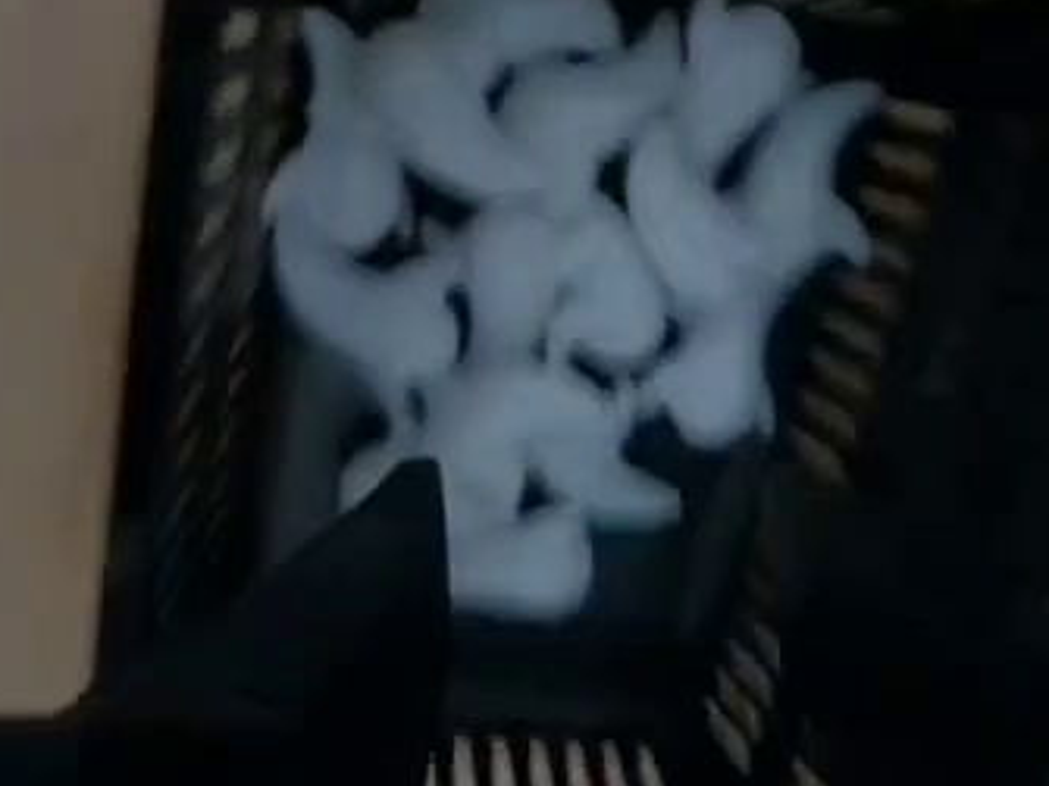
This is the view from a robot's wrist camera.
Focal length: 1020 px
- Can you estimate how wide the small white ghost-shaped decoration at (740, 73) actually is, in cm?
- 1.6 centimetres
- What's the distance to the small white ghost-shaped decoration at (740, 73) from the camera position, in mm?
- 146 millimetres
